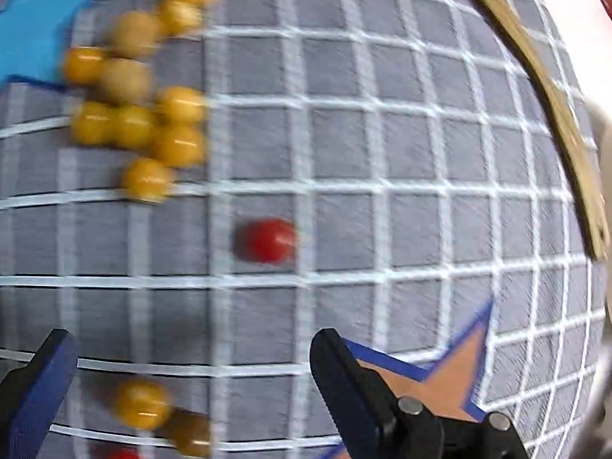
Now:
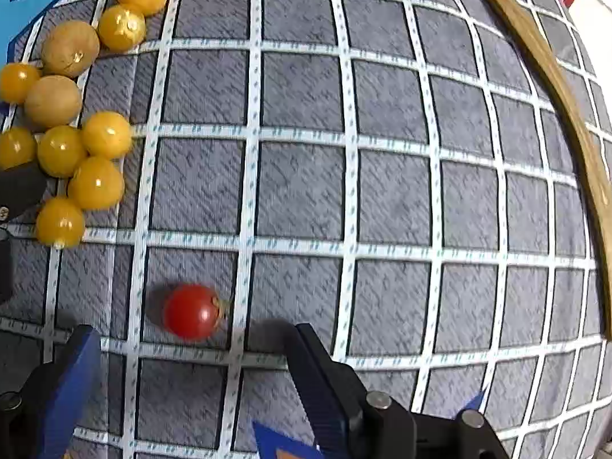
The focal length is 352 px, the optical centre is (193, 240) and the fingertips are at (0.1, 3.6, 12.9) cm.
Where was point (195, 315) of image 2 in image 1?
[275, 245]
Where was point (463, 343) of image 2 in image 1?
[472, 255]
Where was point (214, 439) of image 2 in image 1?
[294, 352]
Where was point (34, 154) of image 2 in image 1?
[113, 125]
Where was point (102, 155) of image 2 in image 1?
[181, 122]
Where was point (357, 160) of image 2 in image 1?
[378, 118]
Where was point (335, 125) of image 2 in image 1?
[358, 92]
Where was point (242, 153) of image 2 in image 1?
[288, 116]
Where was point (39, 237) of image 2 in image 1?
[133, 195]
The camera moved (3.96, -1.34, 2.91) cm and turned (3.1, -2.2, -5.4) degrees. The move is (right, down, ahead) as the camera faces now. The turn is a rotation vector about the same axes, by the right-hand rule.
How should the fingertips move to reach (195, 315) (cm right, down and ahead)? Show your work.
In image 1: (275, 245)
Lens distortion: small
With the camera's turn undone = (275, 245) rotated by (-3.1, 2.2, 5.4) degrees = (288, 273)
Shift in x = 288 - 195 = 93 px
Pixels from centre = 288 - 193 = 95 px
Depth = (focal length * move right - pixels from centre * move ahead) / shift = (352 * 3.96 - 95 * 2.91) / 93 = (1393.92 - 276.45) / 93 = 1117.47 / 93 = 12.0 cm
Right of the camera = (x - centre x) * depth / focal length = (195 - 193) * 12.0 / 352 = 0.1 cm
Down from the camera = (y - centre y) * depth / focal length = (315 - 240) * 12.0 / 352 = 2.6 cm
Offset = (right, down, depth) - fingertips = (0.1, 2.6, 12.0) - (0.1, 3.6, 12.9) = (0.0, -1.0, -0.9) cm
Between the fingers? maybe
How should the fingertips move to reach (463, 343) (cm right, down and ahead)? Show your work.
In image 1: (472, 255)
Lens distortion: too large to triangulate
Depth: about 11.0 cm
Right of the camera: about 11.2 cm
Down from the camera: about 4.3 cm
Offset = (right, down, depth) - fingertips = (11.2, 4.3, 11.0) - (0.1, 3.6, 12.9) = (11.1, 0.7, -1.9) cm
Between the fingers? no
